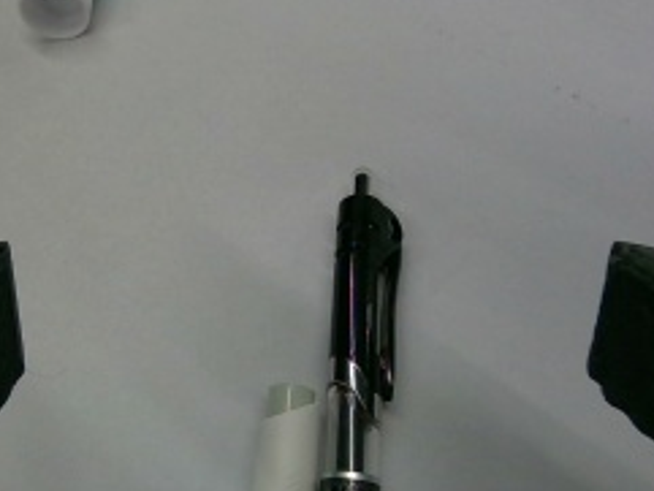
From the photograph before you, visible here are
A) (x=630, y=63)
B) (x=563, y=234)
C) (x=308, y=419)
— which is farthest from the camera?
(x=630, y=63)

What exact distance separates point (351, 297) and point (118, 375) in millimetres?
59

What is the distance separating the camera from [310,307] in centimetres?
14.6

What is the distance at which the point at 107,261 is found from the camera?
0.511 ft

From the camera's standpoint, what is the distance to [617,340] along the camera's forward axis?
0.290 feet

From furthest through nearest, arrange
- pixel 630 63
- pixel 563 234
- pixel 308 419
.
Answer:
pixel 630 63, pixel 563 234, pixel 308 419

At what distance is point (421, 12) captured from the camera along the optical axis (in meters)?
0.199

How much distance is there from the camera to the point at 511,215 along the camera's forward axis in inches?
6.15

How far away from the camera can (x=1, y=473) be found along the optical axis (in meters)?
0.128

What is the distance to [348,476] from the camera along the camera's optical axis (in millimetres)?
117

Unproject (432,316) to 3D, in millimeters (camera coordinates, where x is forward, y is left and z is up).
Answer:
(143, -24, -16)

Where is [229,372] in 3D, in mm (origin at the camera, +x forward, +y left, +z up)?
(138, 23, -30)

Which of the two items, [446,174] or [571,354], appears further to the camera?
[446,174]

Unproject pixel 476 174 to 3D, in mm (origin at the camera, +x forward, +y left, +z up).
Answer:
(164, -39, 19)

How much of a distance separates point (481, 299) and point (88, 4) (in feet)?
0.539

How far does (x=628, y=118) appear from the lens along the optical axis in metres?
0.171

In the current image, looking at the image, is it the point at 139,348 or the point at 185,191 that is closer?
the point at 139,348

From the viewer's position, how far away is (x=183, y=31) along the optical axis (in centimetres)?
20.4

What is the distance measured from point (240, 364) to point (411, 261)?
0.161 feet

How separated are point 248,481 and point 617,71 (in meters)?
0.151

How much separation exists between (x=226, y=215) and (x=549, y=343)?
0.085 m

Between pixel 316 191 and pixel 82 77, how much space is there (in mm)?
98
